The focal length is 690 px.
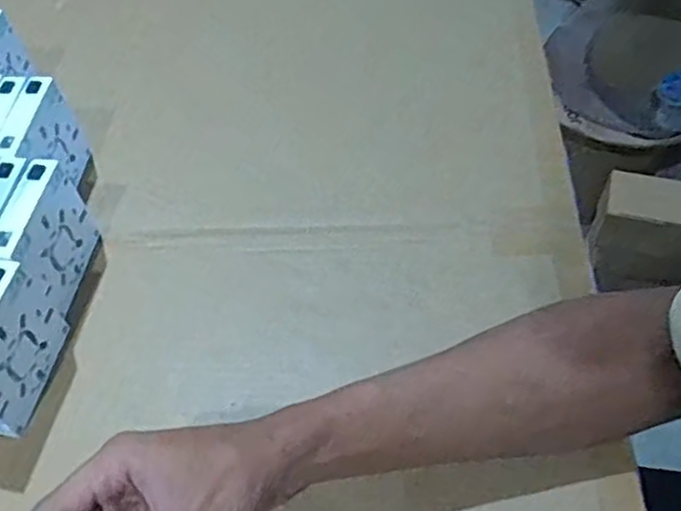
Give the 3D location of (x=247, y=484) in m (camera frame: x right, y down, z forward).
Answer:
(-0.047, 0.115, 0.341)

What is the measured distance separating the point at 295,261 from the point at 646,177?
0.809 meters

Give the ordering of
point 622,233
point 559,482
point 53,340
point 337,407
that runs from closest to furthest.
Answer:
point 337,407, point 559,482, point 53,340, point 622,233

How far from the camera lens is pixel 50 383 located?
47.6 centimetres

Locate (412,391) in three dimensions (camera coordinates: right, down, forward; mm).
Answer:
(40, 75, 380)

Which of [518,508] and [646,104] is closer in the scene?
[518,508]

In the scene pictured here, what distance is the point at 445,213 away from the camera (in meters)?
0.539

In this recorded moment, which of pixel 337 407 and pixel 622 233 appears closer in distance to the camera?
pixel 337 407

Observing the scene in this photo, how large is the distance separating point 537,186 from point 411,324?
6.07 inches

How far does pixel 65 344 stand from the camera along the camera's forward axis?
0.492 m

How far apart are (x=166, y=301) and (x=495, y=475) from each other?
10.28 inches

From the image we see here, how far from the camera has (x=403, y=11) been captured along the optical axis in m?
0.999

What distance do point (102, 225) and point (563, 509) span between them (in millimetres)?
399

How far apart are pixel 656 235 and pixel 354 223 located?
731 millimetres

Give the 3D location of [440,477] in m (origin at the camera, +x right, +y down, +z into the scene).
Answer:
(0.060, 0.135, 0.417)

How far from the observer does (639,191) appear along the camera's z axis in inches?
43.51

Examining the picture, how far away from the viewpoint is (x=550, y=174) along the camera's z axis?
55.2 centimetres

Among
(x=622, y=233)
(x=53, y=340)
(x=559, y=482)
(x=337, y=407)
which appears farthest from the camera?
(x=622, y=233)

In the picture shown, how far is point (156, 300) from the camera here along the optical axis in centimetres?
50.8

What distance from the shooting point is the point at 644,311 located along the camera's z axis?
15.55 inches

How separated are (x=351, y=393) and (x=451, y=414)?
0.057m

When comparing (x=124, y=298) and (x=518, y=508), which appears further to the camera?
(x=124, y=298)

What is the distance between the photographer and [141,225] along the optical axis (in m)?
0.561
